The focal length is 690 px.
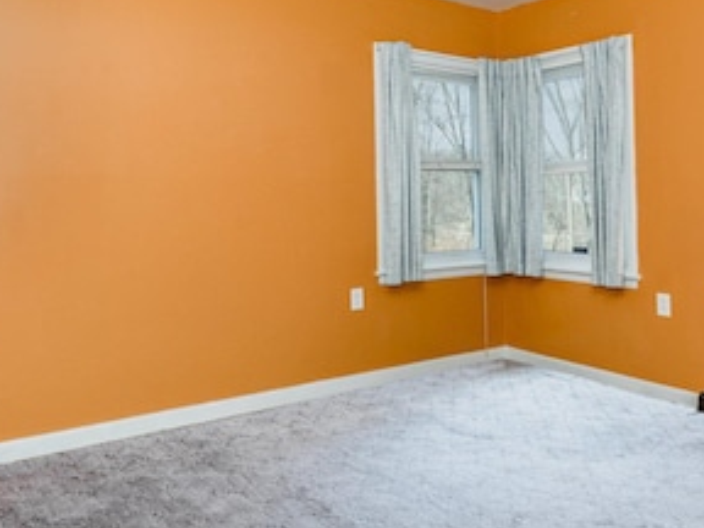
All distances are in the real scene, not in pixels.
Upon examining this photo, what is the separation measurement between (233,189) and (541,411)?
1820 millimetres

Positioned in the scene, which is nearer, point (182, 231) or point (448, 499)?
point (448, 499)

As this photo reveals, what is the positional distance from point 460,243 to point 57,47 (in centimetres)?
244

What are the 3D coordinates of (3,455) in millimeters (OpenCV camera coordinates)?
(-1325, 727, 2938)

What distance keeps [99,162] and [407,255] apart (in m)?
1.63

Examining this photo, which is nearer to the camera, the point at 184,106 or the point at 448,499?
the point at 448,499

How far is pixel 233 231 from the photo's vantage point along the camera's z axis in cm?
343

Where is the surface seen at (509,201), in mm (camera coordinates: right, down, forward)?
(962, -382, 4100)

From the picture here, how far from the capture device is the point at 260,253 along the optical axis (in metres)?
3.51

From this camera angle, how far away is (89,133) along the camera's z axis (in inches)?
120

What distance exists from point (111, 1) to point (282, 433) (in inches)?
79.0

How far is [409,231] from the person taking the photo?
3841mm

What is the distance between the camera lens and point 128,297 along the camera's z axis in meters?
3.18

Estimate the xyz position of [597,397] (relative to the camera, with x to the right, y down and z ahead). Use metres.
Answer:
(1.26, 0.67, 3.48)

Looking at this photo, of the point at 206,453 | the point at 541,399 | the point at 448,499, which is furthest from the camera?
the point at 541,399

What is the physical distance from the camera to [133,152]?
3.15 meters

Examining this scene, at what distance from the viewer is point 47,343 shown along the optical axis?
302cm

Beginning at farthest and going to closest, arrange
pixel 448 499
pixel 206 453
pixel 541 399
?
pixel 541 399, pixel 206 453, pixel 448 499

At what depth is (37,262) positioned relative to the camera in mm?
2976

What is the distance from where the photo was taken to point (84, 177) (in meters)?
3.05

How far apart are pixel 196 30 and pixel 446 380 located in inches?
88.0

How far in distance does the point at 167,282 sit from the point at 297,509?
4.37ft

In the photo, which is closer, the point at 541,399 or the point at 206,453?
the point at 206,453
